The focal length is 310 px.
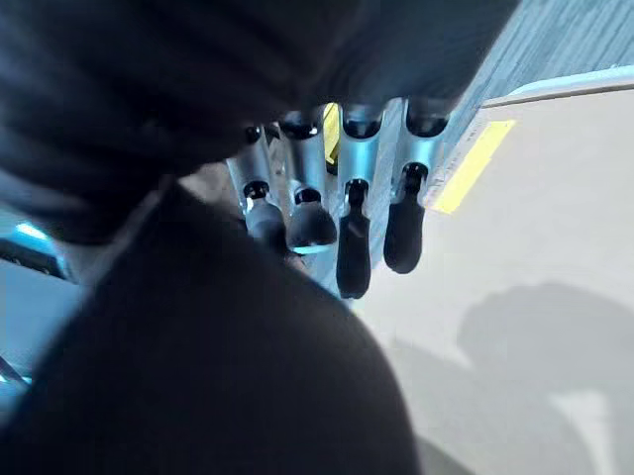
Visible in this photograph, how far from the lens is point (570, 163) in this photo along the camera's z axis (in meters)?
0.267

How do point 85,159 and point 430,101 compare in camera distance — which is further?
point 430,101

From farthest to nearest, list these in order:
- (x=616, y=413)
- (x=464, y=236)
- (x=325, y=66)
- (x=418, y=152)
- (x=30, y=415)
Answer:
(x=464, y=236) > (x=616, y=413) > (x=418, y=152) > (x=325, y=66) > (x=30, y=415)

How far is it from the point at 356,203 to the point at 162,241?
85mm

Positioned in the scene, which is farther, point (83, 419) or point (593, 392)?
point (593, 392)

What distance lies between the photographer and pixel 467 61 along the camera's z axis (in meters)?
0.071

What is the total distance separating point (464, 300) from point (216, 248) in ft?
0.900

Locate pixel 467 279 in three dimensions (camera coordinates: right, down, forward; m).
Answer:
(0.153, 0.023, 0.290)

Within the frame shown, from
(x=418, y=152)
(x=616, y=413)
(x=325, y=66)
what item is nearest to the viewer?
(x=325, y=66)

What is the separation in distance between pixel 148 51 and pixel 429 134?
0.285 ft

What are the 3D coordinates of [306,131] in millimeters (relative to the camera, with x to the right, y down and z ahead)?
(2, -43, 109)

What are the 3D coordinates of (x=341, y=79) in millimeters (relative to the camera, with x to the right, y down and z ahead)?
(9, -38, 69)

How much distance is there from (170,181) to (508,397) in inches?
10.32

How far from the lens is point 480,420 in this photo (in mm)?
228

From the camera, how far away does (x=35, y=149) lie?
0.051m

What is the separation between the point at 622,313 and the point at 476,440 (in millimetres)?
127

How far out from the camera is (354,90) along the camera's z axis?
72mm

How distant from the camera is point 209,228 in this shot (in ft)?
0.227

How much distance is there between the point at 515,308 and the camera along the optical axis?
9.64 inches

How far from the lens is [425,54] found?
0.219 ft

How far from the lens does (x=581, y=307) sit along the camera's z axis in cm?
21.2

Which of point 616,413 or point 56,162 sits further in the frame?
point 616,413

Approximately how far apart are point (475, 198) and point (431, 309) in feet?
0.421
